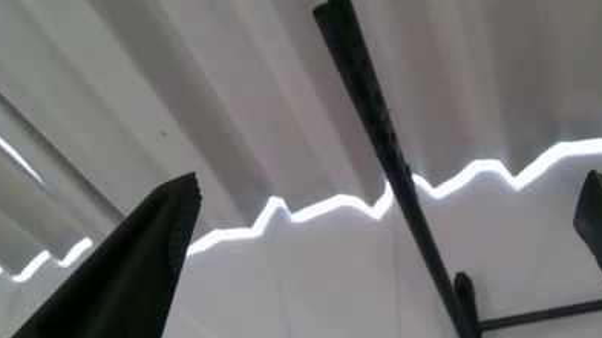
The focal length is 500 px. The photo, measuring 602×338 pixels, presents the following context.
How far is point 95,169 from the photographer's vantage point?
1334 mm

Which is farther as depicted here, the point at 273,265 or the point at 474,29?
the point at 273,265

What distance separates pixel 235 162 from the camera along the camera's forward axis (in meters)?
1.267

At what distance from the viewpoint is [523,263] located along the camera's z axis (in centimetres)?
98.6

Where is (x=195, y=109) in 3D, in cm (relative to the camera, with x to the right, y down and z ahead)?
(-23.8, -13.4, 118.3)

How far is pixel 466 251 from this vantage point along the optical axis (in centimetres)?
106.1

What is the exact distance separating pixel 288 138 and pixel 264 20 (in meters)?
0.285

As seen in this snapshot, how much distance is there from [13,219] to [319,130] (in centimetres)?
96.1

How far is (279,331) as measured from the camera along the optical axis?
1.109 metres

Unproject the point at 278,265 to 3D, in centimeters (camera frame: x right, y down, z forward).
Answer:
(-5.6, 24.2, 124.7)

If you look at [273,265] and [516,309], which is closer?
[516,309]

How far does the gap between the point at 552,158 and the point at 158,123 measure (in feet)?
2.991

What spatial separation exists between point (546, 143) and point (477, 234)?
0.274 m

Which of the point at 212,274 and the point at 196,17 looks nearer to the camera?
the point at 196,17

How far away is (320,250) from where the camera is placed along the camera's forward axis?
48.18 inches

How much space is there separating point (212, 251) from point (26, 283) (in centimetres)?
65.3

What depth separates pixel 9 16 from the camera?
1.083 meters

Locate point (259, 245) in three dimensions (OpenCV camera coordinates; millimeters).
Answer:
(-106, 203, 1321)

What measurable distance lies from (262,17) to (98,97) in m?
0.431

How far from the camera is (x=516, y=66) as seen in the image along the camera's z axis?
3.363 feet

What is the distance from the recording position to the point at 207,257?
1366mm
